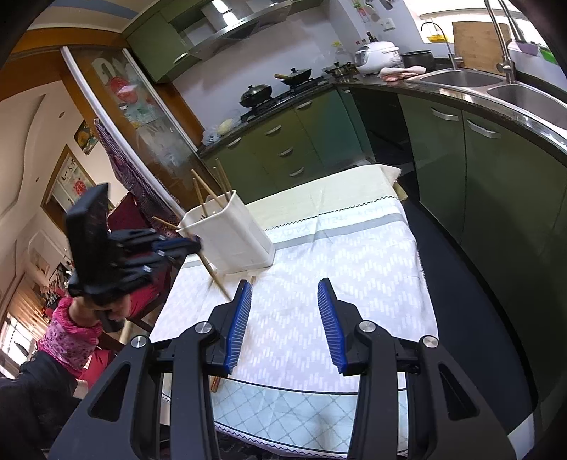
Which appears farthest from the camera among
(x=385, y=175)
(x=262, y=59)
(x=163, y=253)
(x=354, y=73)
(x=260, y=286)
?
(x=262, y=59)

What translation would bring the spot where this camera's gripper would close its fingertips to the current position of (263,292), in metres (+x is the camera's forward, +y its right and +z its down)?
(0.267, -0.034, 0.074)

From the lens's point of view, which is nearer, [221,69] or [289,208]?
[289,208]

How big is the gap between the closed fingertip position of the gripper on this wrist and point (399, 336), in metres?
0.200

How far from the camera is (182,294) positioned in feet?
1.724

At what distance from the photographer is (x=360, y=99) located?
1158mm

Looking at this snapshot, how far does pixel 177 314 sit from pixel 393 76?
1.268m

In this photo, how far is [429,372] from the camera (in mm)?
49

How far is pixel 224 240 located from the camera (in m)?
0.387

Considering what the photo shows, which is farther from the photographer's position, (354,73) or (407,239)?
(354,73)

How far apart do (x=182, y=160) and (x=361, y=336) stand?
5.666 ft

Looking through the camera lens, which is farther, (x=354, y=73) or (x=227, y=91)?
(x=227, y=91)

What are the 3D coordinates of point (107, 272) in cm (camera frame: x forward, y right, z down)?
(17.2, -18.1, 4.1)

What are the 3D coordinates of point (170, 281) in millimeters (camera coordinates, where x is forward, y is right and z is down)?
(1380, -780, 338)

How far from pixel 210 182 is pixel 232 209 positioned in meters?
1.579

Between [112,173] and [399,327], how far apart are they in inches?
127.92

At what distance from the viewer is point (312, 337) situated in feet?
0.943

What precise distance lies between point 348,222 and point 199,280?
389mm

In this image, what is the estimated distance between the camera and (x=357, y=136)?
171.5 centimetres

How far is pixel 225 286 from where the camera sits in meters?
0.462

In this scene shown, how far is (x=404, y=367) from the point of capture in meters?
0.061

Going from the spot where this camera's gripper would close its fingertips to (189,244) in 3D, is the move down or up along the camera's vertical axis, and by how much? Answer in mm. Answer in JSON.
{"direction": "up", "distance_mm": 24}

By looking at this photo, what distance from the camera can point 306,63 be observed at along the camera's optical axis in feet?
5.602

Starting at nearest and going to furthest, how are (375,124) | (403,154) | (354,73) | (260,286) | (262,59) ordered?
(260,286)
(403,154)
(375,124)
(354,73)
(262,59)

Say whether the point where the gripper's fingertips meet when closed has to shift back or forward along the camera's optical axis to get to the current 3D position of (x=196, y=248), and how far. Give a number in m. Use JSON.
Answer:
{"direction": "forward", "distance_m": 0.111}

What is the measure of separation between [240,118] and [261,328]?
196.9cm

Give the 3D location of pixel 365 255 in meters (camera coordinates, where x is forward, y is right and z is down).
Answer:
(0.342, 0.140, 0.036)
